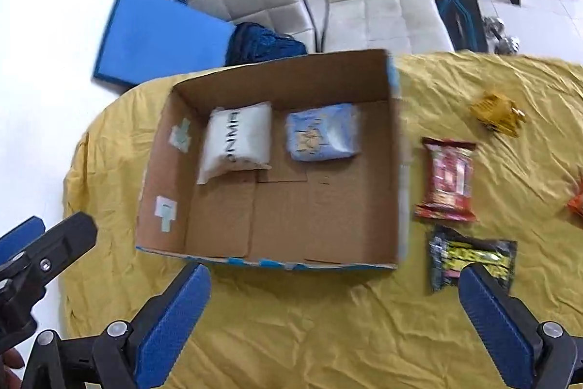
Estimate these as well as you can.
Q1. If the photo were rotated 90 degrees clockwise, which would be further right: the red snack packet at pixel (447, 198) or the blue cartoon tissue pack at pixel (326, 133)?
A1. the blue cartoon tissue pack

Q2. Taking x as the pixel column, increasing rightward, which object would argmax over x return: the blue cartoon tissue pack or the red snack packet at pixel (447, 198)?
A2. the red snack packet

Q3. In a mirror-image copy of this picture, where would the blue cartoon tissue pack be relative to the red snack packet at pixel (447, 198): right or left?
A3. right

